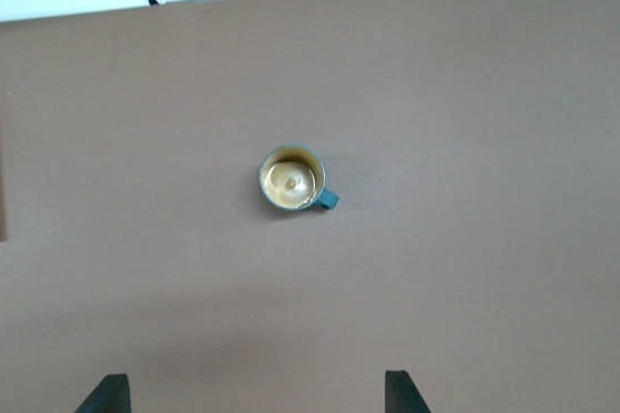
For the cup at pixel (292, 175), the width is 9.0 cm.
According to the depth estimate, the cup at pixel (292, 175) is 62.6 cm from the camera.
